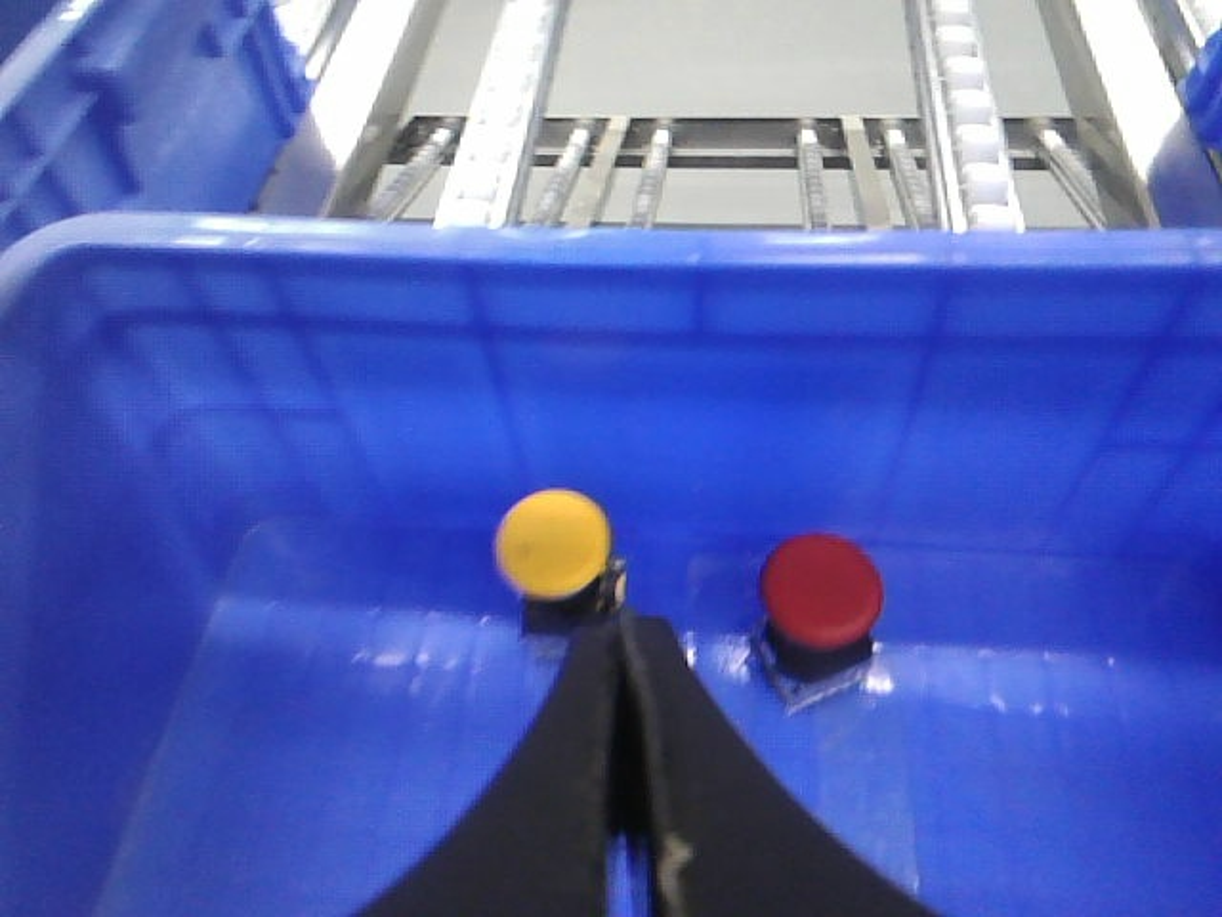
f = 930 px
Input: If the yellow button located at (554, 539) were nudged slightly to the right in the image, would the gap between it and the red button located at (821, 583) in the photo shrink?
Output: yes
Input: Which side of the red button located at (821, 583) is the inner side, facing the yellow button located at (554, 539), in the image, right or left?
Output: left
